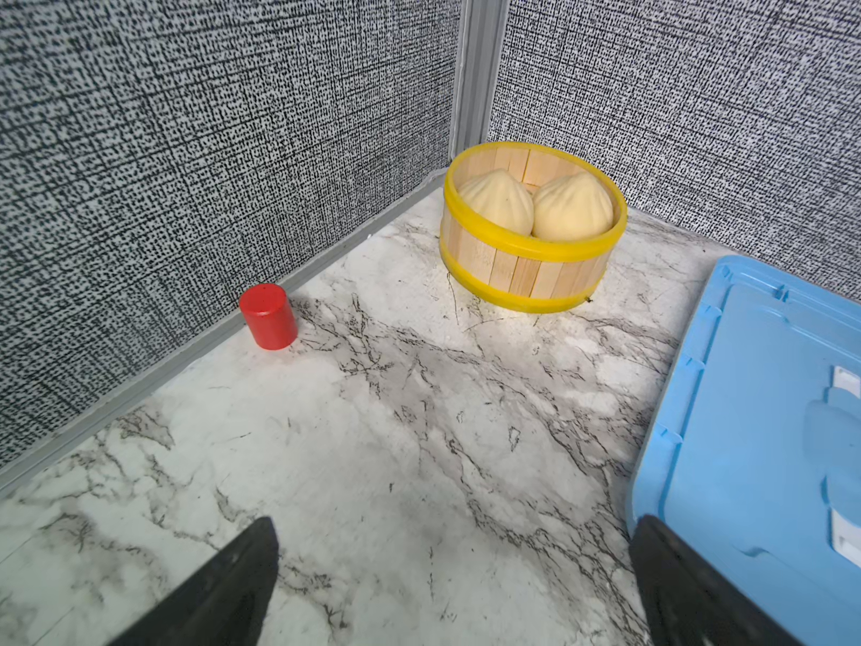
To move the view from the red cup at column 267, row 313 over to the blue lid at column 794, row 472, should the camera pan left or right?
right
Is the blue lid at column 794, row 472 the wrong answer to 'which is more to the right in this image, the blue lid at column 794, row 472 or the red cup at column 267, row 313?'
no
